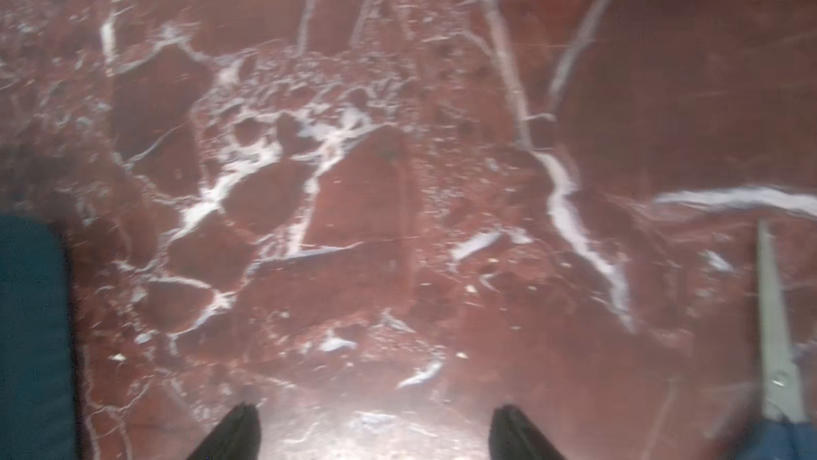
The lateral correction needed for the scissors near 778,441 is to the right.
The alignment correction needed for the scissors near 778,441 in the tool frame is 8.4 inches right and 3.5 inches down.
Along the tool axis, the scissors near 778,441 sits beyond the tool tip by 2.2 inches.
